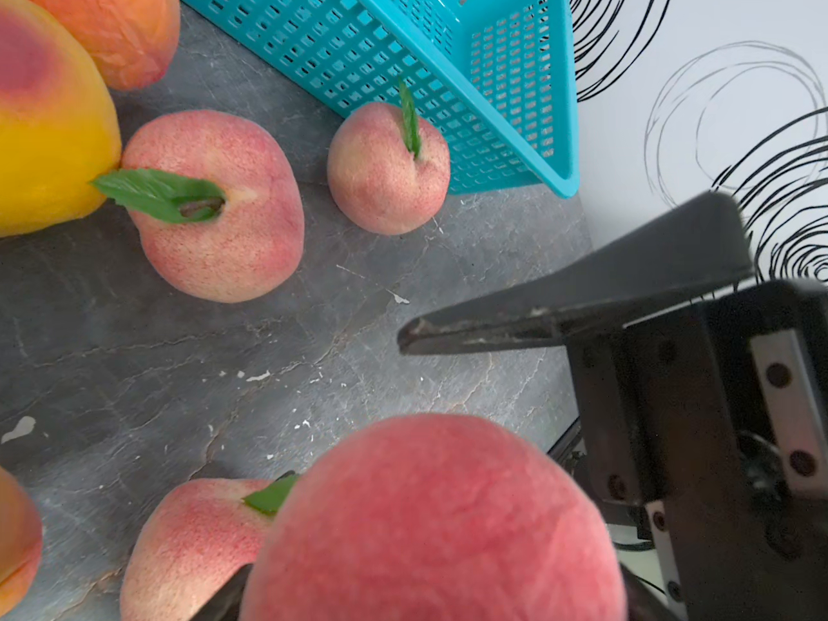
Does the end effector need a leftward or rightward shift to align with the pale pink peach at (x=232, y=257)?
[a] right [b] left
[b]
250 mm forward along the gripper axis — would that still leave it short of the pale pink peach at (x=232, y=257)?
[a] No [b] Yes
[a]
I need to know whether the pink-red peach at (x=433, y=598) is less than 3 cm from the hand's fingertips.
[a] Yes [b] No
[b]
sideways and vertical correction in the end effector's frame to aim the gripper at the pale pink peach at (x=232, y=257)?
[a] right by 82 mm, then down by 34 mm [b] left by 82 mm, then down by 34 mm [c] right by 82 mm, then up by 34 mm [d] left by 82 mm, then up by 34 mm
[d]
